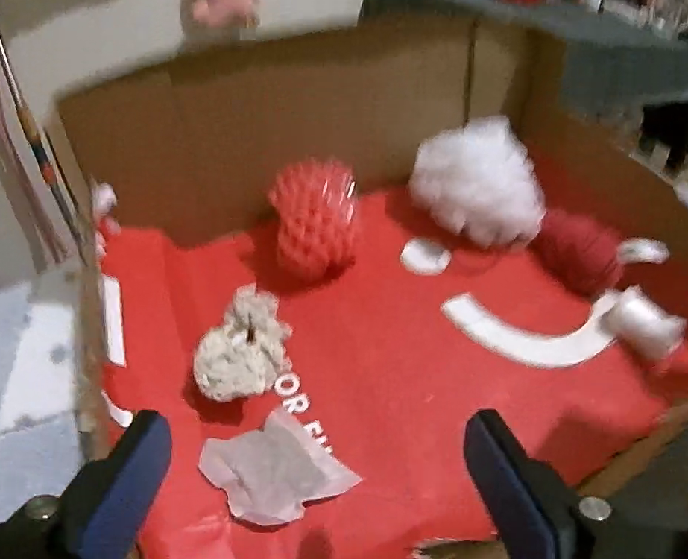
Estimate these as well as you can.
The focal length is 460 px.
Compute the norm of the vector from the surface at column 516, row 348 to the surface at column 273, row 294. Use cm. Around 14.8 cm
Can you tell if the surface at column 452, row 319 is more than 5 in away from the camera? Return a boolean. True
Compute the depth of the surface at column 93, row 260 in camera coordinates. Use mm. Around 209 mm
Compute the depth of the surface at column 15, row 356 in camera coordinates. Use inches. Around 9.5 in
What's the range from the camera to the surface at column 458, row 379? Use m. Around 0.234 m
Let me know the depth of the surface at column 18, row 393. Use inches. Around 8.7 in
